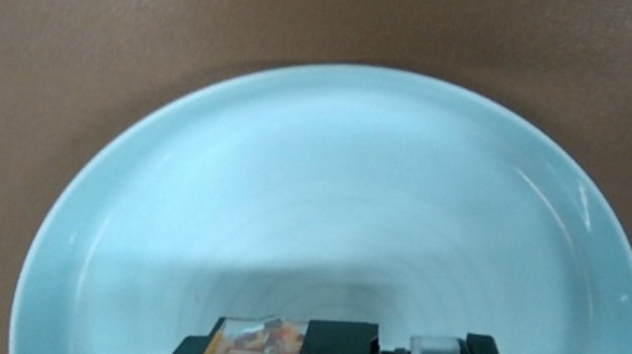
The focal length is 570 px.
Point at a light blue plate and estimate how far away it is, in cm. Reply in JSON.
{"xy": [386, 196], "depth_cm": 16.8}
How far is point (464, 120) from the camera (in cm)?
15.6
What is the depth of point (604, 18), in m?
0.163
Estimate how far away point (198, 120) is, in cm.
15.3
